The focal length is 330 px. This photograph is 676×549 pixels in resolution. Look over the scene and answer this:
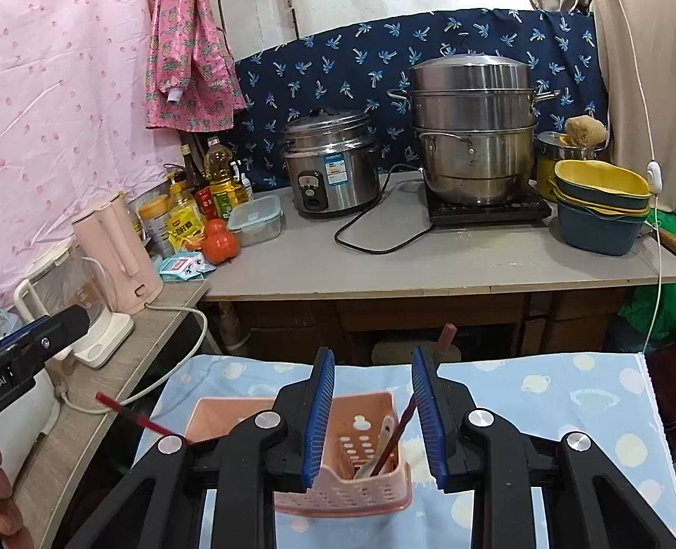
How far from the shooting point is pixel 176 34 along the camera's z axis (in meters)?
0.713

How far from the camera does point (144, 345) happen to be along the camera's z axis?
1.723 ft

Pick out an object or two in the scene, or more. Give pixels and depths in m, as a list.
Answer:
- spotted worktop (556, 398): 0.327 m
- darker chopstick (397, 437): 0.247 m

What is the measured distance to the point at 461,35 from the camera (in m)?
0.720

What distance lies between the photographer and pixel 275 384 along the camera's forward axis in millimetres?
473

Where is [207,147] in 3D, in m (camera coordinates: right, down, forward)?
(-0.500, -0.470, 1.103)

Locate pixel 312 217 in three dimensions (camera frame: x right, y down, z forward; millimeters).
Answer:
(-72, -159, 910)

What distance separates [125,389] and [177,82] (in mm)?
843

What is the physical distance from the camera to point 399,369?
1.468 ft

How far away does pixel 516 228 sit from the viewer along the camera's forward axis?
64.1cm

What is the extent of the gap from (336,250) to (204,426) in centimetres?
49.8

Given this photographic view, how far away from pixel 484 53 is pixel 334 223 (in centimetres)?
67.8

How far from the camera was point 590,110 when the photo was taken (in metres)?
0.636

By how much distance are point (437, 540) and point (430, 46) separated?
3.570ft

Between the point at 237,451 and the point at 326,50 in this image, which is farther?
the point at 326,50

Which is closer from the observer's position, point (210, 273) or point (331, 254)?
point (331, 254)

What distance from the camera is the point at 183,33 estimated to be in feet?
2.382

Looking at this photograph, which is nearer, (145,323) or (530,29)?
(145,323)
